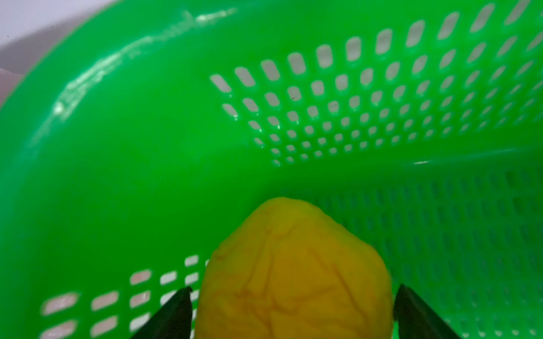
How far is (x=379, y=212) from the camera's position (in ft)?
0.41

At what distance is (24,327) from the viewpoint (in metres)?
0.07

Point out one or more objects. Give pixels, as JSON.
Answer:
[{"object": "yellow fruit", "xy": [287, 247]}]

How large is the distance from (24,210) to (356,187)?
0.405 ft

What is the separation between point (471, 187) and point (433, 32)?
0.09 metres

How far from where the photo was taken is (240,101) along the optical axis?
80 millimetres

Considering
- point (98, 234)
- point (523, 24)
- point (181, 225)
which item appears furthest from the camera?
point (181, 225)

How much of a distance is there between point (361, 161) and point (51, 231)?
11.8cm

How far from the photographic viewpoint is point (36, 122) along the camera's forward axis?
0.220 feet

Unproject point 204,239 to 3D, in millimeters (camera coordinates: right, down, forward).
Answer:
(-31, 31, 125)

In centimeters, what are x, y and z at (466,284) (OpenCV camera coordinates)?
(9.2, 5.1, 11.1)

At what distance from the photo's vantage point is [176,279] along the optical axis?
0.374 feet

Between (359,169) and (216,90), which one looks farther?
(359,169)

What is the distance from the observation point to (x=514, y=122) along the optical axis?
0.313 feet

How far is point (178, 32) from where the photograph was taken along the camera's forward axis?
5.8 centimetres

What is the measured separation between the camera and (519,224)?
0.10m

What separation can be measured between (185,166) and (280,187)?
5.7 cm

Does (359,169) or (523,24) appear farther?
(359,169)
